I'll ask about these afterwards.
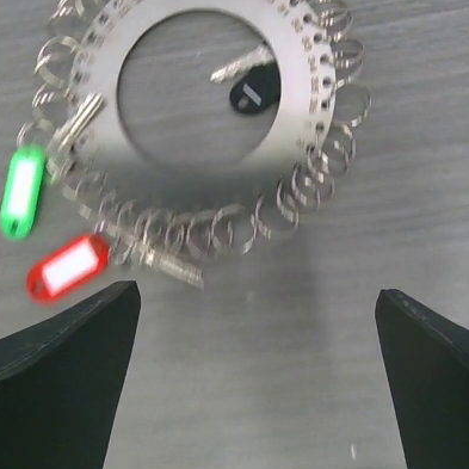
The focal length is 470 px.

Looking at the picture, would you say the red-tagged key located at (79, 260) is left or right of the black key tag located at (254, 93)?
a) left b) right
a
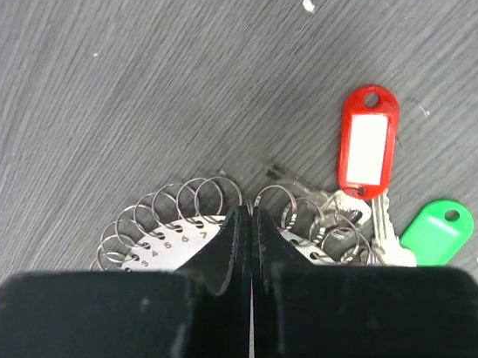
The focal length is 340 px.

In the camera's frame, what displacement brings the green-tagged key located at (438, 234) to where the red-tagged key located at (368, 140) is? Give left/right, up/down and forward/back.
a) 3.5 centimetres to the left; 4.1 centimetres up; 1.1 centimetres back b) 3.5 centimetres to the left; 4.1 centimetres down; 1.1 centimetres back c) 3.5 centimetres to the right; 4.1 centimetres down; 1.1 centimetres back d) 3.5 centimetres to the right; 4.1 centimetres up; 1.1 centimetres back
a
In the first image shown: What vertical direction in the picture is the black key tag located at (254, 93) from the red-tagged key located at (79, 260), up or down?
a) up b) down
a
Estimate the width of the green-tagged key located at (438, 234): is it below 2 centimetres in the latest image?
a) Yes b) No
b
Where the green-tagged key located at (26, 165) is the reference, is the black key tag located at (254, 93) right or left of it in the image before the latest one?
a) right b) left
a
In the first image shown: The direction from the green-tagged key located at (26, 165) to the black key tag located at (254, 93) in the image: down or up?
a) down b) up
b
